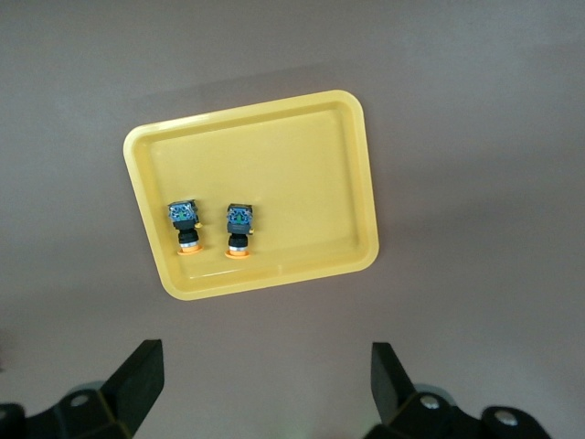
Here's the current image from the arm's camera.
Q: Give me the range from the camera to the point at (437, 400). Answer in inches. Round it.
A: Roughly 4 inches.
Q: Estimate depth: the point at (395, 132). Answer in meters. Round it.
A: Roughly 0.52 meters.
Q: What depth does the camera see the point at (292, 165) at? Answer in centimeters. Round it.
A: Roughly 52 centimeters.
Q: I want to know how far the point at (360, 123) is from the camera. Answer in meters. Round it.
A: Roughly 0.49 meters.
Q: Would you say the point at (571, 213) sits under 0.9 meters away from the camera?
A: Yes.
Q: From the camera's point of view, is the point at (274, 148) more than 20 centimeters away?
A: Yes.
